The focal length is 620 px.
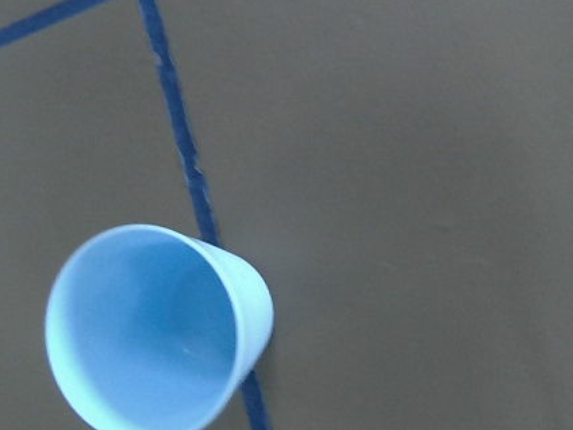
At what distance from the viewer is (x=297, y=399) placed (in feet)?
0.953

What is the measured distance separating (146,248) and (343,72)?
0.401 feet

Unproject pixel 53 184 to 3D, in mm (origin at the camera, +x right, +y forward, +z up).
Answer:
(-123, 324, 16)

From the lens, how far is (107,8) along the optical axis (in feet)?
1.055

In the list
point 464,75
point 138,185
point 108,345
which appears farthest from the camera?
point 138,185

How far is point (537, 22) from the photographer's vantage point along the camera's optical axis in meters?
0.276

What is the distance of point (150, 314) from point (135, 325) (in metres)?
0.012

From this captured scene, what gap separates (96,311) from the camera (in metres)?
0.253

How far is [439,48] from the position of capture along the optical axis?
284 mm

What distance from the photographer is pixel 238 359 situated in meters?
0.211

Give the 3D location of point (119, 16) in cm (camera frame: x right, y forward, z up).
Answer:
(-8.6, 32.0, 10.2)

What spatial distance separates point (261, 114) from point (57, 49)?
119 mm

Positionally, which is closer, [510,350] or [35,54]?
[510,350]

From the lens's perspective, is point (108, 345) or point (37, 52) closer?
point (108, 345)

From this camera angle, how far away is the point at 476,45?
0.921 feet

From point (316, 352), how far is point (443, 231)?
7.9 cm

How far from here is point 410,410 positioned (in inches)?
11.00

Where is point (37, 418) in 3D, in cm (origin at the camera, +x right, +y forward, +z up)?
(-13.0, 32.0, -10.6)

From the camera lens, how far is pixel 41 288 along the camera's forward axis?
0.322 meters

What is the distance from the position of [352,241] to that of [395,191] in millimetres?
30

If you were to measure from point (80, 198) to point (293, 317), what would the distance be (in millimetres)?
127

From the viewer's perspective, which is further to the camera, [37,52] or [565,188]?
[37,52]

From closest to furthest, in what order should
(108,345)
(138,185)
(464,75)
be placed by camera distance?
(108,345), (464,75), (138,185)
